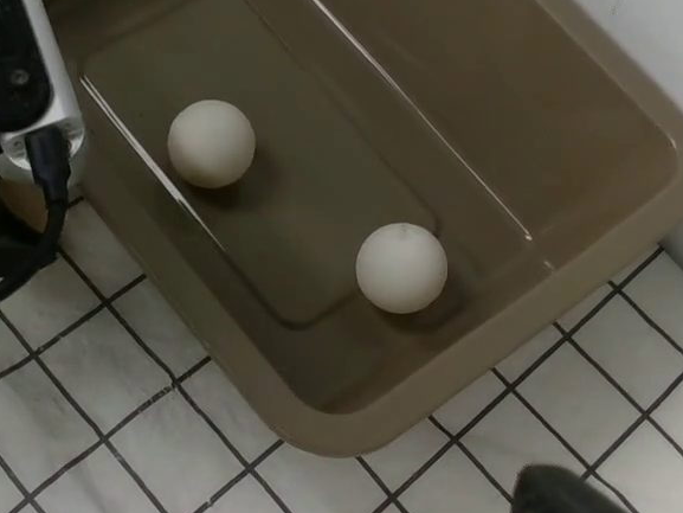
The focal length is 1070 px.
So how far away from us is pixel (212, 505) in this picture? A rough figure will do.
approx. 44 centimeters
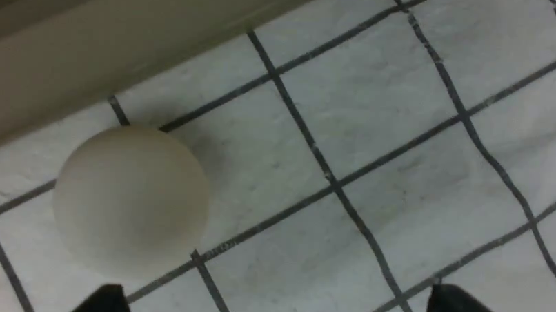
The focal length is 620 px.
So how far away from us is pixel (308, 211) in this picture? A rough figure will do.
approx. 19 centimeters
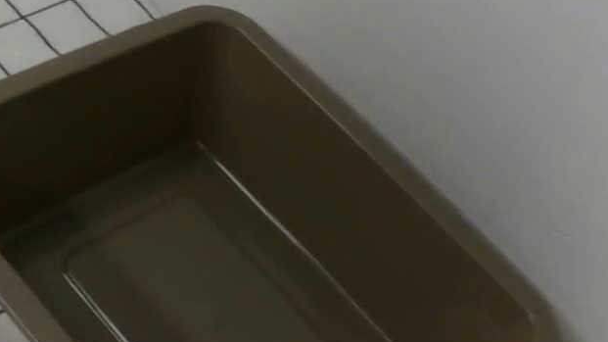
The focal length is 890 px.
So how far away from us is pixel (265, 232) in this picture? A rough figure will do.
approx. 58 centimeters
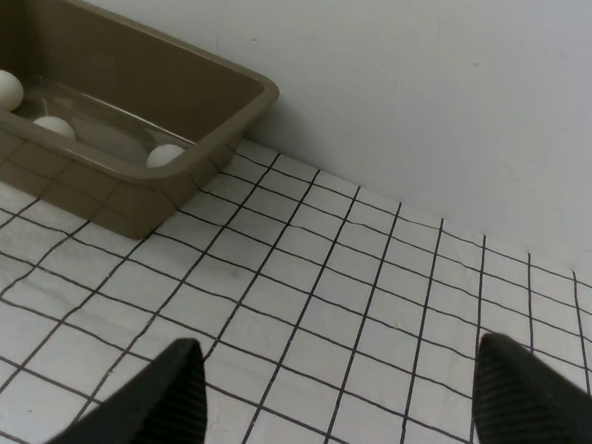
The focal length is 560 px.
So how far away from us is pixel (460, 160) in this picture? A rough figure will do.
approx. 56 centimeters
